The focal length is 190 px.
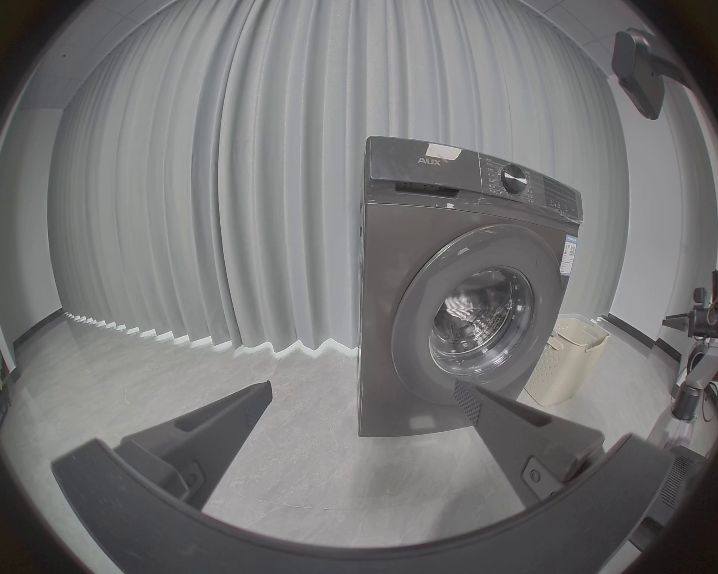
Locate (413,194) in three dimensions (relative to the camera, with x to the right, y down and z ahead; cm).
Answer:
(9.8, -16.3, 31.6)

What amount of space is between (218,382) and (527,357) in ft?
4.084

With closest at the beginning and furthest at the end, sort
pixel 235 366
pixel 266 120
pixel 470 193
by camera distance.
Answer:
pixel 470 193 → pixel 266 120 → pixel 235 366

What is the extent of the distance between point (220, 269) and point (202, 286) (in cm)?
17.7

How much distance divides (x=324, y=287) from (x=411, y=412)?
0.671 m

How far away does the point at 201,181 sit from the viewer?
69.5 cm

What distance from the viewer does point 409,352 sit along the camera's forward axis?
1.378ft

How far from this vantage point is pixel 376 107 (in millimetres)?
662

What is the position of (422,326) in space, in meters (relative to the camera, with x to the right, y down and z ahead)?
(0.142, 0.089, 0.412)

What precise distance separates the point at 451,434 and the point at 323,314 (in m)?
0.792

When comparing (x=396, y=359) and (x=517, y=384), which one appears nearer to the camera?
(x=396, y=359)

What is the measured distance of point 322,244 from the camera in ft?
2.935

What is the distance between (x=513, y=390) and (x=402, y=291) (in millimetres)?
585

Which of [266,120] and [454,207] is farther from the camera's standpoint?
[266,120]

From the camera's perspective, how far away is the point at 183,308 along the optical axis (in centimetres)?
89.7

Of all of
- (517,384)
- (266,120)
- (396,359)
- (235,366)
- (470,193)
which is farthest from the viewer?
(235,366)

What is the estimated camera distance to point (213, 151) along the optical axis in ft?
2.076

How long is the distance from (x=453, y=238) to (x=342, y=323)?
2.477 feet

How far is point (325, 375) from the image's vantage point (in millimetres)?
866

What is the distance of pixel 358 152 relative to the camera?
2.346 feet

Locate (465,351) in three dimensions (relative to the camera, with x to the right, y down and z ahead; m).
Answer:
(0.334, 0.204, 0.541)

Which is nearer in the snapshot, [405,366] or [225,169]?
[405,366]

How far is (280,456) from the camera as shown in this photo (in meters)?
0.480
